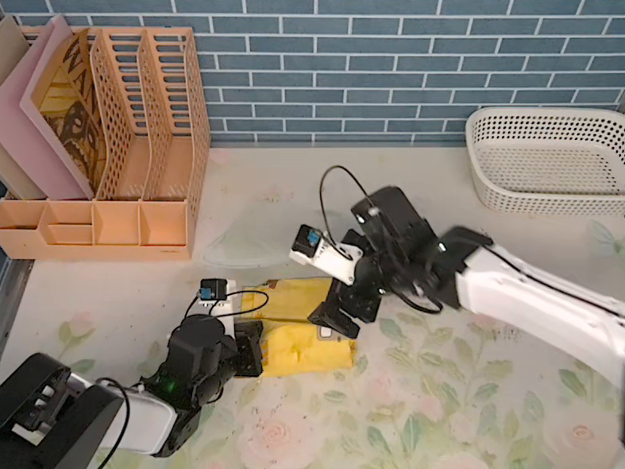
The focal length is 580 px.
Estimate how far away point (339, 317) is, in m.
0.753
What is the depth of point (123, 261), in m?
1.047
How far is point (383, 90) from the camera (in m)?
1.162
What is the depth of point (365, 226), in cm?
68.9
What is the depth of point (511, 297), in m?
0.551
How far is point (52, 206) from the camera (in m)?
1.018
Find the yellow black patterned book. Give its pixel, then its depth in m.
(68, 95), 1.006 m
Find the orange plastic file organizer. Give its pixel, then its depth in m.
(152, 196), 1.085 m
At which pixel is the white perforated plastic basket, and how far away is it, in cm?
(536, 158), 121.5 cm
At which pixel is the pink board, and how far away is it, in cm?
(17, 114), 87.7 cm
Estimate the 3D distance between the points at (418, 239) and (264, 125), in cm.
63.4
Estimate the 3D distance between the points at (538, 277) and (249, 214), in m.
0.636
